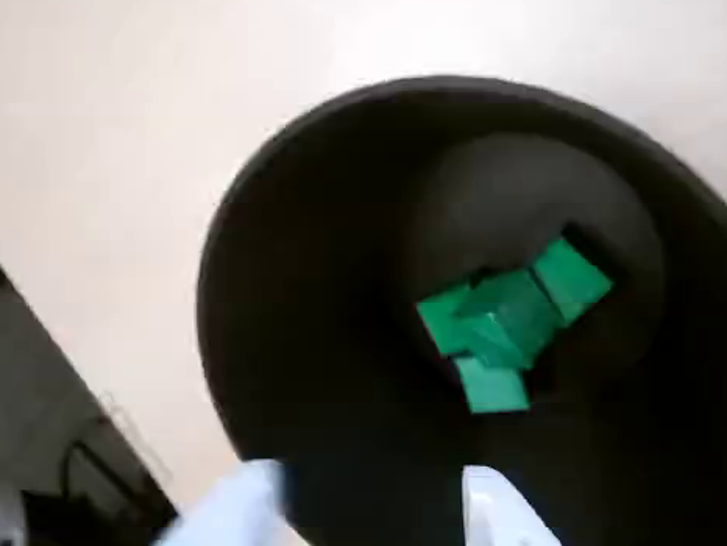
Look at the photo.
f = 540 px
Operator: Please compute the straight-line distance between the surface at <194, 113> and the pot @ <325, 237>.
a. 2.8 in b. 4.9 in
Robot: b
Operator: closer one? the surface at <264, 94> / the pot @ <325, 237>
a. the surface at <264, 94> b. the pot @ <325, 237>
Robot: b
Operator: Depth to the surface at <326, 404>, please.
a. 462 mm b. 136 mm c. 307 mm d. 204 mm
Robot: d
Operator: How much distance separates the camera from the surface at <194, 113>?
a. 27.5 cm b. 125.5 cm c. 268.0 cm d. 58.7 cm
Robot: a
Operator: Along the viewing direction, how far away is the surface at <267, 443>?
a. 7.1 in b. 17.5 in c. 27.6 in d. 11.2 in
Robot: a
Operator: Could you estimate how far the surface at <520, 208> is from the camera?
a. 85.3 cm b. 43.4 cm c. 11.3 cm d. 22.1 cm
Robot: d
